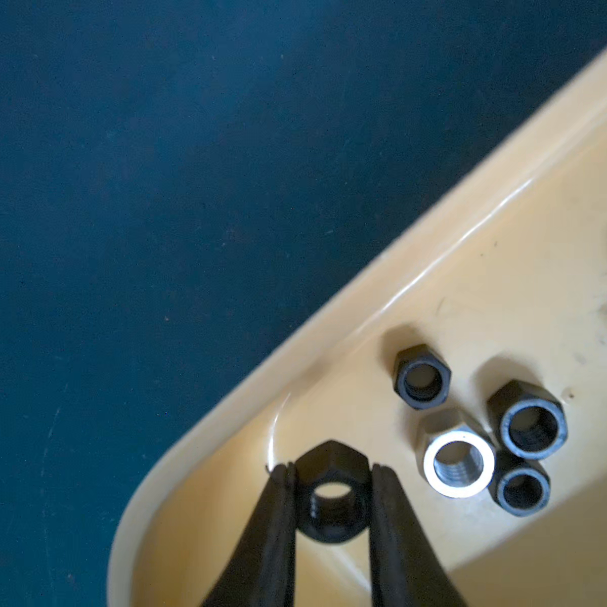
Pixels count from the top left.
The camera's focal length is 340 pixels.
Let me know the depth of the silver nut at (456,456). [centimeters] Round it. About 12 cm
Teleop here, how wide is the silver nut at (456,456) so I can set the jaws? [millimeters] About 23 mm
